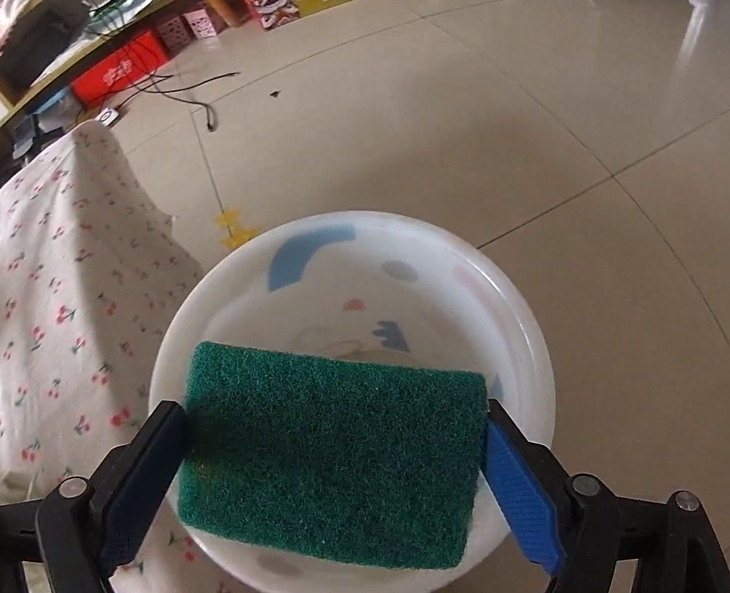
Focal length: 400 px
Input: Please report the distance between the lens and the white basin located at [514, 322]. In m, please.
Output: 0.171 m.
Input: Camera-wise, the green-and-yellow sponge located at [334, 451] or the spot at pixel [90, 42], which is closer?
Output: The green-and-yellow sponge located at [334, 451].
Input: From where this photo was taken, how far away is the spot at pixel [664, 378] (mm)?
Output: 413 mm.
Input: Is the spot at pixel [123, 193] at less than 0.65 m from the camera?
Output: Yes.
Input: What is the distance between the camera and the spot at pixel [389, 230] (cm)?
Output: 19.8 cm.
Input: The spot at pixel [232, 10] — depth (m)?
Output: 0.844 m.
